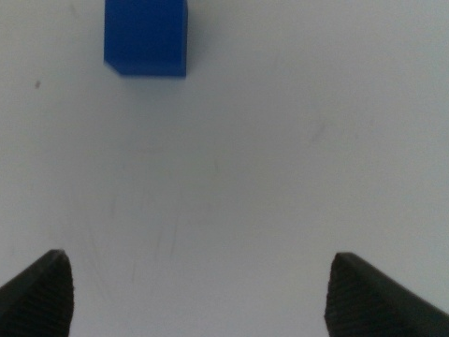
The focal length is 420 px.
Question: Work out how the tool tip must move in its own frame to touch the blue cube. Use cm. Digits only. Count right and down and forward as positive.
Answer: (-2.7, -6.4, +16.5)

